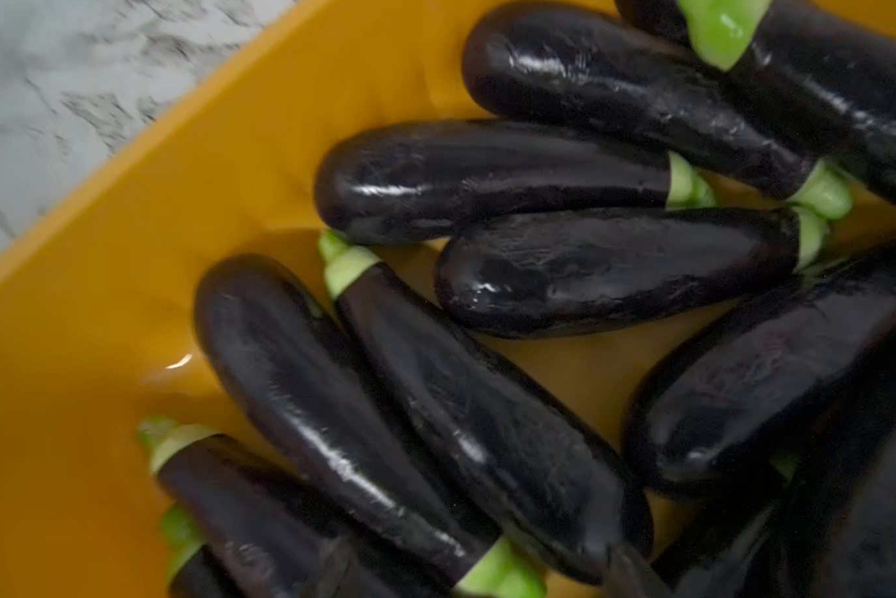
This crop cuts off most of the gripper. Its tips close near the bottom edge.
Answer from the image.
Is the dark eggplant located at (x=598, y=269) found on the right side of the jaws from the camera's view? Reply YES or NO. YES.
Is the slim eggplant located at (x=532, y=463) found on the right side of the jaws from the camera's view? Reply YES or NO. YES.
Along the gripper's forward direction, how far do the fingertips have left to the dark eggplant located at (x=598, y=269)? 8.0 centimeters.
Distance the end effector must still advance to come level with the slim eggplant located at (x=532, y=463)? 3.7 centimeters.
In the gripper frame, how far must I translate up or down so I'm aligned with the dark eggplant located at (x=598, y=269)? Up by 3.6 centimeters.
